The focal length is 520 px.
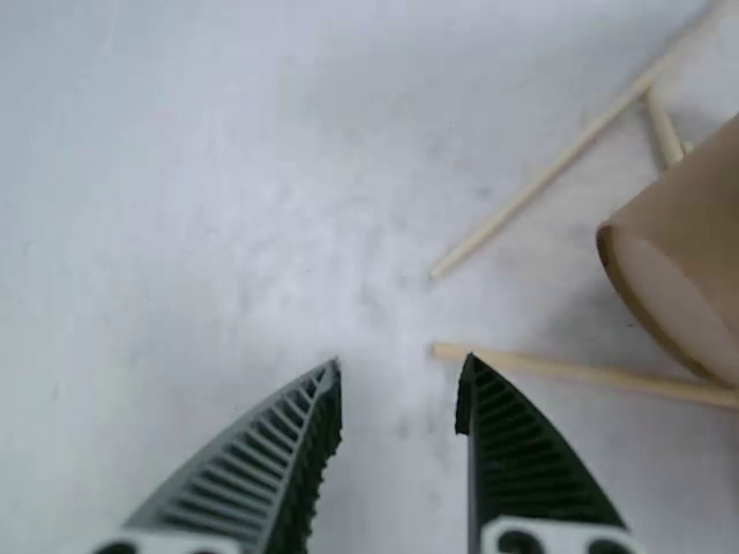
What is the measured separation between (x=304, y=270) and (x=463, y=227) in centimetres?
5.8

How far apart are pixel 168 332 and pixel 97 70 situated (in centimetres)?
12.8

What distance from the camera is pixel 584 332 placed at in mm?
160

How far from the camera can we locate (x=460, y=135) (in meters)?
0.19

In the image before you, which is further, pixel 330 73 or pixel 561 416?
pixel 330 73

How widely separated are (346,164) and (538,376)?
99mm

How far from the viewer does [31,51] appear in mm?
247

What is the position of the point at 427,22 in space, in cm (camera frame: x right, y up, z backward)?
(2.7, 9.6, -20.3)

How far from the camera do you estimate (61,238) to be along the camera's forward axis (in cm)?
21.2

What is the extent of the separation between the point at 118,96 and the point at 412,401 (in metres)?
0.18

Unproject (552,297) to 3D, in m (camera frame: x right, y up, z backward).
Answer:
(0.061, -0.008, -0.165)

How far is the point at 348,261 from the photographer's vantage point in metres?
0.18

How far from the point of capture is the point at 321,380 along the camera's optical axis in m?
0.12

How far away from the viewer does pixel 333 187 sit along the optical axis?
19.3 cm

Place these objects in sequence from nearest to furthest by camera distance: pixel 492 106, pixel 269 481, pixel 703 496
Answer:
pixel 269 481 → pixel 703 496 → pixel 492 106

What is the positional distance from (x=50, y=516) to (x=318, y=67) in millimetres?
191

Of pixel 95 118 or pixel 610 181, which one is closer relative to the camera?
pixel 610 181

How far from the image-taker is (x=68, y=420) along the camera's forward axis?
7.47 inches

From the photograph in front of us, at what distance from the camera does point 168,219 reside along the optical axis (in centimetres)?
20.6

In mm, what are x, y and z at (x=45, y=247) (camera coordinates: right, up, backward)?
(-125, 9, -212)

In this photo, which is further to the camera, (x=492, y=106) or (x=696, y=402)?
(x=492, y=106)

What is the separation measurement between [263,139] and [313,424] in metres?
0.13

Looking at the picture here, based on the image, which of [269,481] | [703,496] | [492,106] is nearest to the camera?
[269,481]
